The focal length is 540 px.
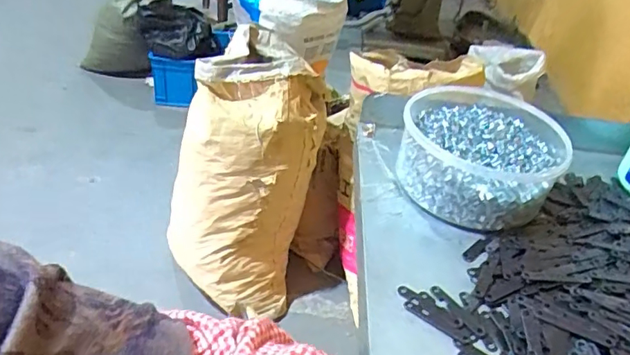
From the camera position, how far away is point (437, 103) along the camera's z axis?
0.552m

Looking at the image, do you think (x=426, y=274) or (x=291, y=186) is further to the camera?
(x=291, y=186)

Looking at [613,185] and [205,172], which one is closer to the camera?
[613,185]

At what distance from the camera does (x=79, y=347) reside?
214 mm

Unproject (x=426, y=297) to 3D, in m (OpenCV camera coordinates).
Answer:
(0.084, 0.090, 0.404)

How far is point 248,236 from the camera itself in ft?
4.199

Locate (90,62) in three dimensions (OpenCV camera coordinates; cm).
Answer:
(-96.1, -49.3, 230.2)

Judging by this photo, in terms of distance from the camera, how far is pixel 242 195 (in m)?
1.230

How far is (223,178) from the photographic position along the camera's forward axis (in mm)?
1208

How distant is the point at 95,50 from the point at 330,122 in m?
1.237

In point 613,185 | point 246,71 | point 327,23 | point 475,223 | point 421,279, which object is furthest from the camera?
point 327,23

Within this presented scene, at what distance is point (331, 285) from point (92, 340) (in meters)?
1.319

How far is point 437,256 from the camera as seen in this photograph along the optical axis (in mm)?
439

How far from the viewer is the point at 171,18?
7.433 feet

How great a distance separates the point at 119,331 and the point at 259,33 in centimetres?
122.7

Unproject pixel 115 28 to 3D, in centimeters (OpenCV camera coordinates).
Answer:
(-76.8, -57.6, 207.5)

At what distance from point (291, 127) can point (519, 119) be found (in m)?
0.701

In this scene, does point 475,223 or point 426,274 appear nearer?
point 426,274

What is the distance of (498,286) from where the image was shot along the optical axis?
16.36 inches

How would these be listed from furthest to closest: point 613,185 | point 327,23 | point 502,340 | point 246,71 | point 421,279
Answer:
point 327,23, point 246,71, point 613,185, point 421,279, point 502,340

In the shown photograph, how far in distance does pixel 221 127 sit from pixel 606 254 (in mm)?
862

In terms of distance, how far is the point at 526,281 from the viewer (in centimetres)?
41.9

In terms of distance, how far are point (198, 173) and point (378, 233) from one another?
2.889 feet
